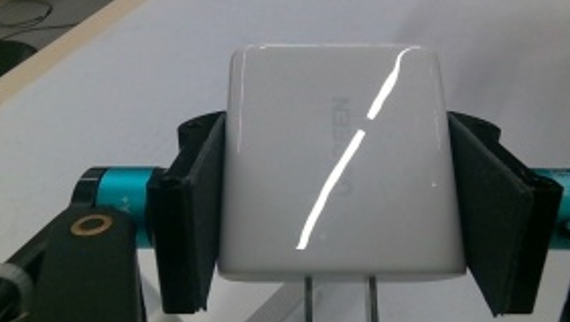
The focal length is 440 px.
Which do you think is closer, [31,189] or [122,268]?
[122,268]

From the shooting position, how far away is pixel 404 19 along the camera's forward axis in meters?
0.444

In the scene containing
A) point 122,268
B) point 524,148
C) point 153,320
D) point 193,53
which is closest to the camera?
point 122,268

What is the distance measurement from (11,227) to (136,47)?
0.766 ft

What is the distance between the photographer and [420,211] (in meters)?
0.089

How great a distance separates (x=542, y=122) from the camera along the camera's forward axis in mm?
319

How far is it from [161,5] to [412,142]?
51.6 centimetres

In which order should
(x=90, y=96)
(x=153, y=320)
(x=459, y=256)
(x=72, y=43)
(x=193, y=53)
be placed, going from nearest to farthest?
(x=459, y=256)
(x=153, y=320)
(x=90, y=96)
(x=193, y=53)
(x=72, y=43)

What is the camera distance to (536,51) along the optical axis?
1.241 feet

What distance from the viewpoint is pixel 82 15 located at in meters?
2.098

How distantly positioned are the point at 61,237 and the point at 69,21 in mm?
2330

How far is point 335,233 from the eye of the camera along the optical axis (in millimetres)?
88

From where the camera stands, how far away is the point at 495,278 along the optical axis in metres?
0.078

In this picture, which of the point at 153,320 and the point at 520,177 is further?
the point at 153,320

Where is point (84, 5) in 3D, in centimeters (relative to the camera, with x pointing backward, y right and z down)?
(-219.0, -100.7, -78.5)

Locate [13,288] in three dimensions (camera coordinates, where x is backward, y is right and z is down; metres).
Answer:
(-0.066, -0.040, 0.019)

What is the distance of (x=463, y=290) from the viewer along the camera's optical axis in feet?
0.789

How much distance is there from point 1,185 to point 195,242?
34.0cm

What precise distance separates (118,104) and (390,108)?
1.161ft

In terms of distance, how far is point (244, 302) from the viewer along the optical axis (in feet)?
0.726

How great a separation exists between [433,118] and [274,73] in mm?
37

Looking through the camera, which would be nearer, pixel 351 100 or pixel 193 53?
pixel 351 100

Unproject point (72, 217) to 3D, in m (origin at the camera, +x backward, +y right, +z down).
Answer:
(-0.072, -0.034, 0.009)
